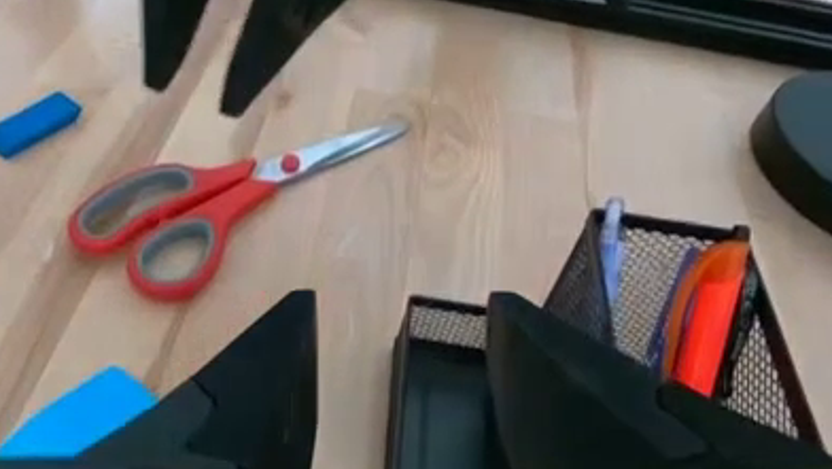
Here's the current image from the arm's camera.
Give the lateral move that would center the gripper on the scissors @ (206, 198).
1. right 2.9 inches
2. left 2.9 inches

2

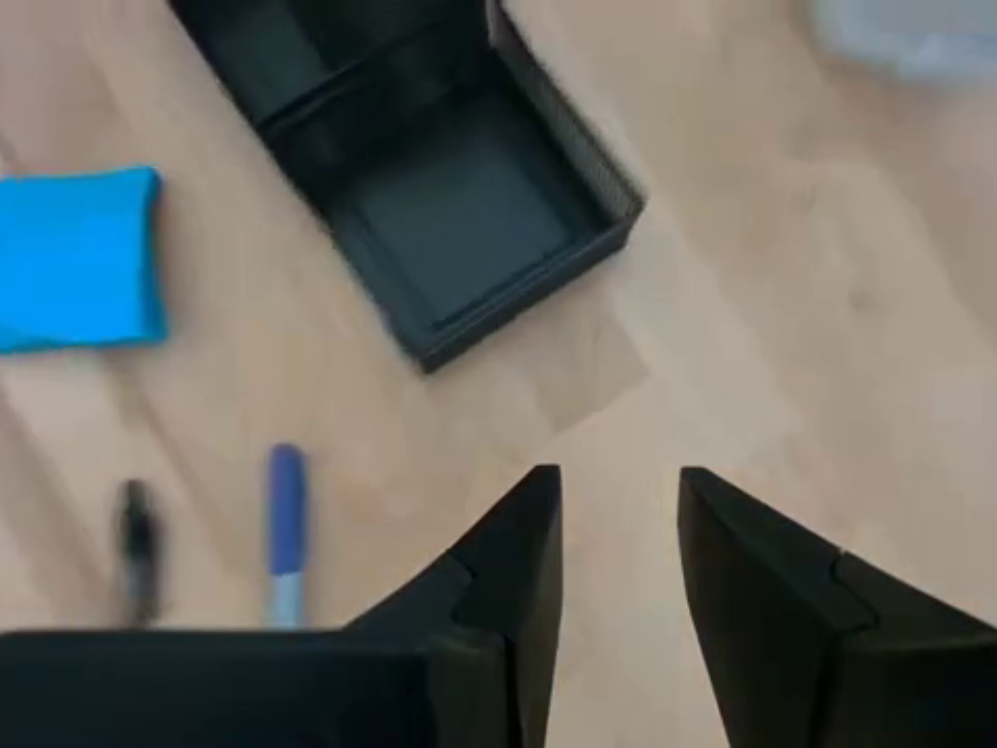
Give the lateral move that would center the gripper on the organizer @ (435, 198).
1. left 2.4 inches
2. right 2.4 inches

1

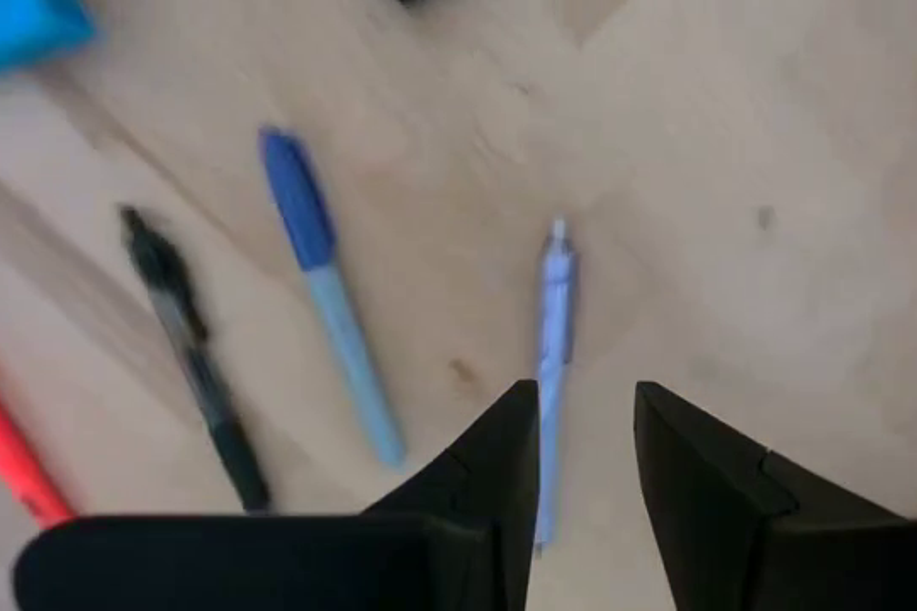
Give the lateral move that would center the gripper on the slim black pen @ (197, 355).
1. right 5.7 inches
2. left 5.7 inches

2

